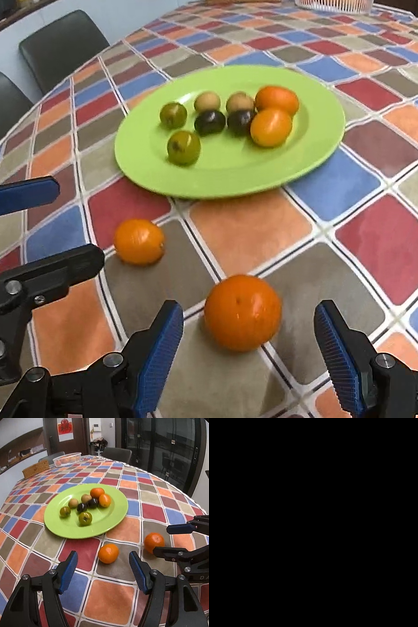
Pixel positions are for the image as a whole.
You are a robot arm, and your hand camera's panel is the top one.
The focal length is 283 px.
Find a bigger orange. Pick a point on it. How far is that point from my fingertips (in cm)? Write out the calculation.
Where the fingertips would meet: at (251, 307), depth ≈ 12.9 cm
Bigger orange: at (242, 311), depth ≈ 12.9 cm
Ahead = object depth − fingertip depth = 12.9 − 12.9 = 0.0 cm
Right of the fingertips ≈ -0.4 cm
Down from the fingertips ≈ 0.2 cm
Total distance = √(ahead² + right² + down²) = √(0.0² + (-0.4)² + 0.2²) = 0.4 cm
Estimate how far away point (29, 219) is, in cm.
22.4
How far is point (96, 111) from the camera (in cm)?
33.0
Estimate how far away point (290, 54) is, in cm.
37.4
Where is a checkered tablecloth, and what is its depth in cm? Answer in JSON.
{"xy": [391, 244], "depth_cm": 17.8}
